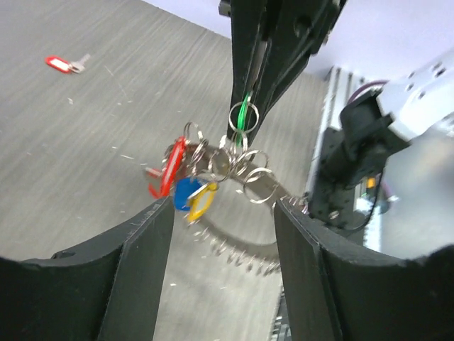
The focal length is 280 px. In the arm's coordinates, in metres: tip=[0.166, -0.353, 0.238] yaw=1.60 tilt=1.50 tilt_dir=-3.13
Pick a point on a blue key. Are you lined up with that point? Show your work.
Blue key: at (186, 186)
Going straight down, the gripper lands at: (186, 291)
Error right in the image ≈ -0.018 m
Error up in the image ≈ 0.036 m
Image right, in the arm's axes = (cos(yaw), sin(yaw)) = (cos(1.60), sin(1.60)) = (-0.029, 1.000)
Image up, in the arm's axes = (-sin(yaw), cos(yaw)) = (-1.000, -0.029)
Move = error right × image right + error up × image up = -0.018 × (-0.029, 1.000) + 0.036 × (-1.000, -0.029) = (-0.035, -0.019) m
Target = tip + move = (0.166, -0.353) + (-0.035, -0.019) = (0.131, -0.372) m
Distance to move = √((-0.035)² + (-0.019)²) = 0.040 m
Lined up (within 0.02 m)? 0.040 ≥ 0.02, so no
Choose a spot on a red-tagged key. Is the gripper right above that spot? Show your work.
Red-tagged key: at (175, 158)
Going straight down, the gripper lands at: (186, 291)
Error right in the image ≈ -0.029 m
Error up in the image ≈ 0.051 m
Image right, in the arm's axes = (cos(yaw), sin(yaw)) = (cos(1.60), sin(1.60)) = (-0.029, 1.000)
Image up, in the arm's axes = (-sin(yaw), cos(yaw)) = (-1.000, -0.029)
Move = error right × image right + error up × image up = -0.029 × (-0.029, 1.000) + 0.051 × (-1.000, -0.029) = (-0.050, -0.030) m
Target = tip + move = (0.166, -0.353) + (-0.050, -0.030) = (0.116, -0.383) m
Distance to move = √((-0.050)² + (-0.030)²) = 0.058 m
Lined up (within 0.02 m)? 0.058 ≥ 0.02, so no
